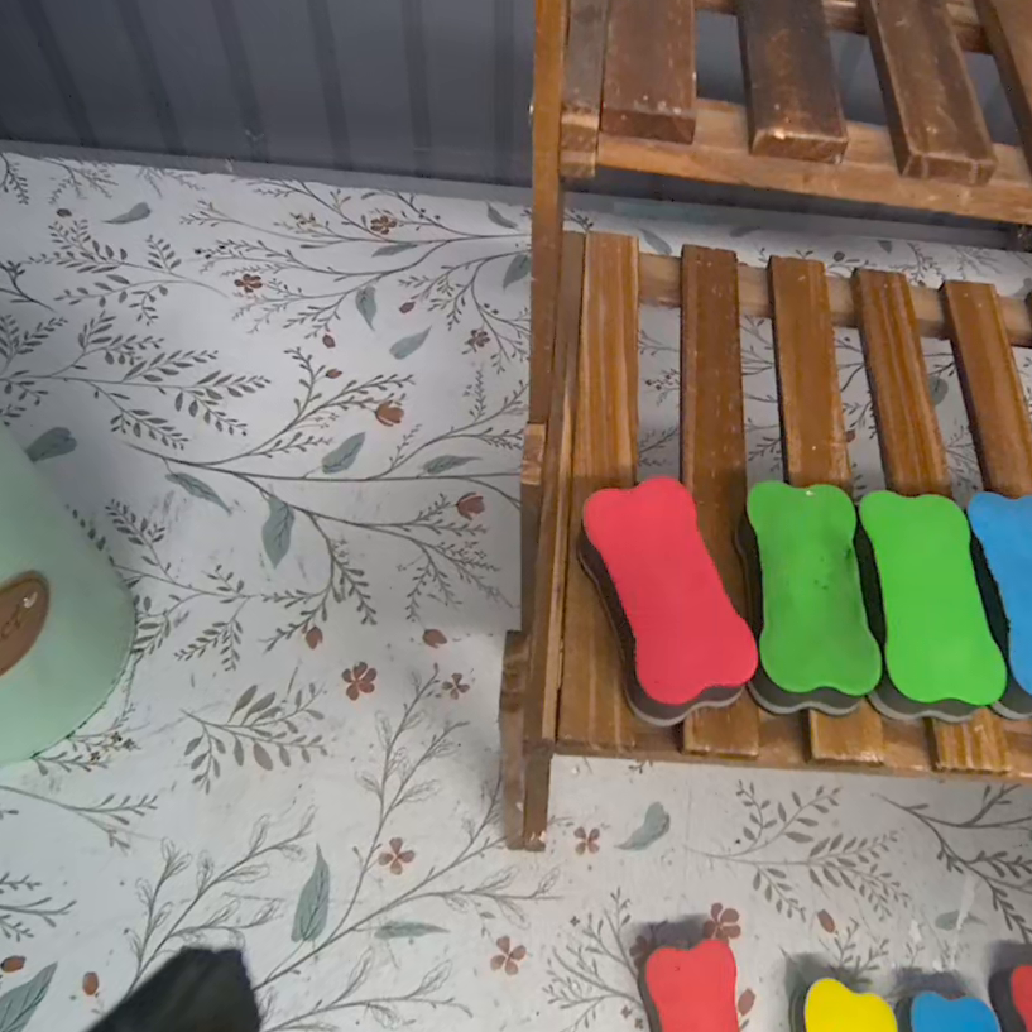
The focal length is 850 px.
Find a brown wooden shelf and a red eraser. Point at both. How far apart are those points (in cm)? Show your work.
Brown wooden shelf: at (935, 326), depth ≈ 37.4 cm
Red eraser: at (666, 595), depth ≈ 26.0 cm
Gap across the image ≈ 15.7 cm
Depth gap = 37.4 − 26.0 = 11.4 cm
Total distance = √(gap across the image² + depth gap²) = √(15.7² + 11.4²) = 19.4 cm
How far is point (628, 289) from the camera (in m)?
0.352
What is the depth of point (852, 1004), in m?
0.347
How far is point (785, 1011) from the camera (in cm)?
36.0
